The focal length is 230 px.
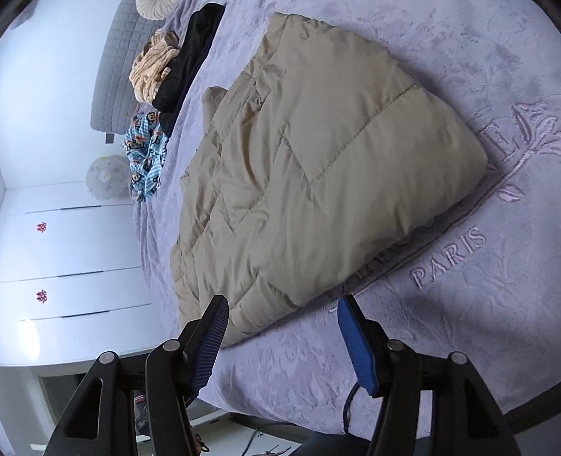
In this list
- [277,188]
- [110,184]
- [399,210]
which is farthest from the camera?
[110,184]

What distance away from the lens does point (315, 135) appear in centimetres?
13.1

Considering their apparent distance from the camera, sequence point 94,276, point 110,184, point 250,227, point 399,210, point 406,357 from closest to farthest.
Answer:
point 406,357, point 399,210, point 250,227, point 94,276, point 110,184

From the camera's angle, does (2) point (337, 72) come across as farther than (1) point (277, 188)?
No

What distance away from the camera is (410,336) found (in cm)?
12.7

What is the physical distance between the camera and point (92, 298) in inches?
55.74

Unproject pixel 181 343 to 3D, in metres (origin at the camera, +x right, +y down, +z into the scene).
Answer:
(-0.039, 0.045, 0.077)

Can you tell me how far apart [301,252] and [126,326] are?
2046 mm

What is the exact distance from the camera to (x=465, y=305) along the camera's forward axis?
0.333ft

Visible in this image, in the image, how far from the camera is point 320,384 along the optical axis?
184 mm

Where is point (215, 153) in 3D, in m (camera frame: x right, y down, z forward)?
(-0.082, -0.095, 0.273)

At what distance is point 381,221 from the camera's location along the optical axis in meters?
0.103

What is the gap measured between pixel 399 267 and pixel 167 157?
767 mm

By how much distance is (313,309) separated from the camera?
22.2cm

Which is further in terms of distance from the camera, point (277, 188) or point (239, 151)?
point (239, 151)

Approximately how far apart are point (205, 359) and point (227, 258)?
158 mm

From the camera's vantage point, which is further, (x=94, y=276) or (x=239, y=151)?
(x=94, y=276)

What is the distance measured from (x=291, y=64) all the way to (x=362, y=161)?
0.113 m

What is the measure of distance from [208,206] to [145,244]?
104.2 centimetres

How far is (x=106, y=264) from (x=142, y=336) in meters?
0.739

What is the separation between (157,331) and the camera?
5.412 ft

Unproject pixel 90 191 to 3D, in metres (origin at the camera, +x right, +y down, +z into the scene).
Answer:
(-1.851, -0.387, 1.673)

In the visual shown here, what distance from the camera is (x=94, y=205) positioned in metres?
1.846
